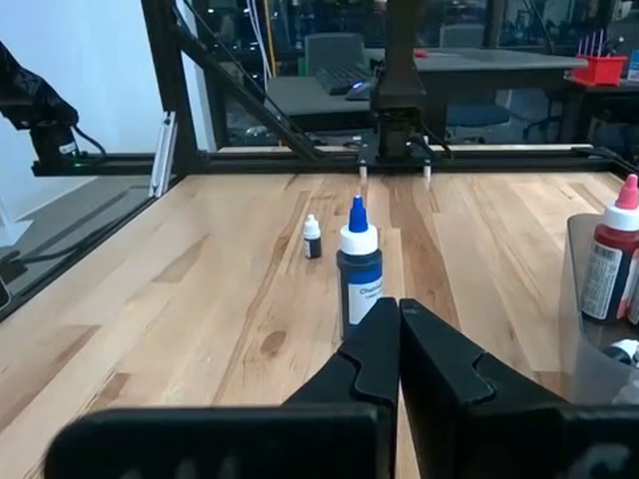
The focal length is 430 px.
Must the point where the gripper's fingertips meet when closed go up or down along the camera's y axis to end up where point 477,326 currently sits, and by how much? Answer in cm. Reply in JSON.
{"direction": "down", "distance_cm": 5.5}

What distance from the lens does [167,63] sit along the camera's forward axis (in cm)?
70.5

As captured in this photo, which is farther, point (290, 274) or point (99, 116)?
point (99, 116)

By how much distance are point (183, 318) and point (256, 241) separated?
0.510ft

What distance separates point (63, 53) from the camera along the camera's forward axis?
3069mm

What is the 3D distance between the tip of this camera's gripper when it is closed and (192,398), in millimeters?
245

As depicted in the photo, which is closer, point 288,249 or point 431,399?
point 431,399

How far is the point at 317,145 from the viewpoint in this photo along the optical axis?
2.810 feet

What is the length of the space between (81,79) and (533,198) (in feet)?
11.376

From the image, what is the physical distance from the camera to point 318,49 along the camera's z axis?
3253mm

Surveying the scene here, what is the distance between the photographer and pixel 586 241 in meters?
0.340

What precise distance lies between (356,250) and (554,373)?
17.0cm

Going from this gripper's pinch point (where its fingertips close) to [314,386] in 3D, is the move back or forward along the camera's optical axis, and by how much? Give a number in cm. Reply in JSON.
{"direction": "back", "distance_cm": 4.5}

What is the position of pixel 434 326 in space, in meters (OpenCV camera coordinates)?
(0.023, 0.017, 0.084)

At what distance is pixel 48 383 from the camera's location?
33.1cm

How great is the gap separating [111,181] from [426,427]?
33.89 inches

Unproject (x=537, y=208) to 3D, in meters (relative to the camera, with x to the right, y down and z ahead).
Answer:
(0.298, -0.043, 0.567)

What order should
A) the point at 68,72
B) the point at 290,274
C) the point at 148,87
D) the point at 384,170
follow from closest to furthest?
the point at 290,274 < the point at 384,170 < the point at 68,72 < the point at 148,87

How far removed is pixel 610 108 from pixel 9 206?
3.948 metres

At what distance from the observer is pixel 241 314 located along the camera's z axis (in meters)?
0.393

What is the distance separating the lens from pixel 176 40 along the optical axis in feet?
2.270

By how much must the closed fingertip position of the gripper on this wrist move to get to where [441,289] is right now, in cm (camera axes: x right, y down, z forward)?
(9.7, 2.9, 29.9)

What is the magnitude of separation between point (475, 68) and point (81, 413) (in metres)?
1.004

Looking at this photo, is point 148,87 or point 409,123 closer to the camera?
point 409,123

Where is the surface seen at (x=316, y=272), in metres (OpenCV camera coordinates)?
(-0.002, 0.034, 0.452)

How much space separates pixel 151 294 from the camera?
434 mm

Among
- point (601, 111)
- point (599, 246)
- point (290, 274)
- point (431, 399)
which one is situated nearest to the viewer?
point (431, 399)
